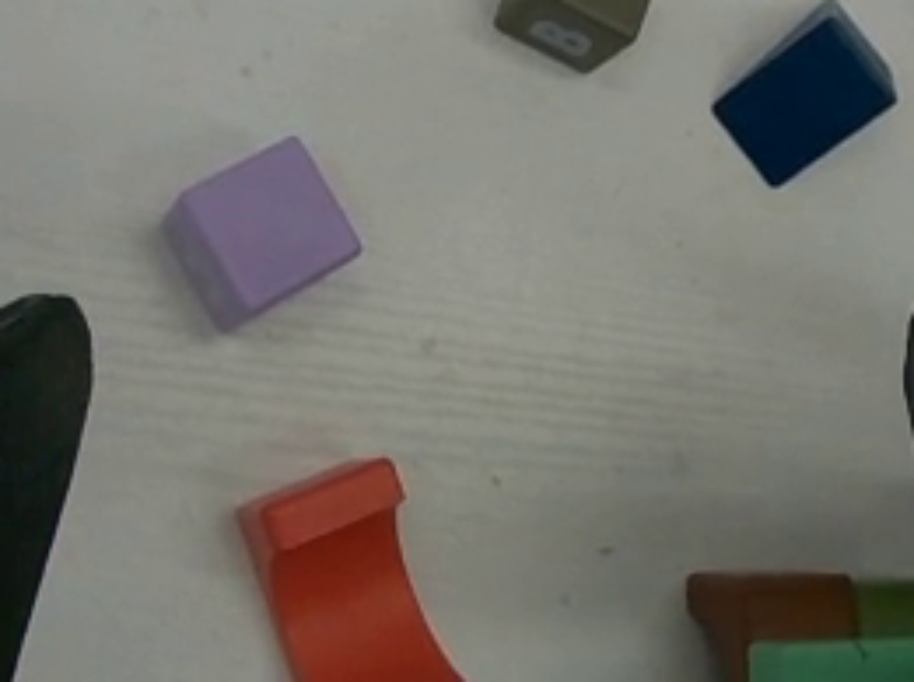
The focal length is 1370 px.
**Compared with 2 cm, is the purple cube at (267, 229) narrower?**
No

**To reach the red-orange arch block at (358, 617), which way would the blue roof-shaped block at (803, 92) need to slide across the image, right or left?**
Left

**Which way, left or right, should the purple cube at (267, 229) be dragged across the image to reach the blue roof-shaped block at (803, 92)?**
Right

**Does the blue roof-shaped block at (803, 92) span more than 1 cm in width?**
Yes

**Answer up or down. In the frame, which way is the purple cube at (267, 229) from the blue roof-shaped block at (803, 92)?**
Down

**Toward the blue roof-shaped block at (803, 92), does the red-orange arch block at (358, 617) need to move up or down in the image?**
Up

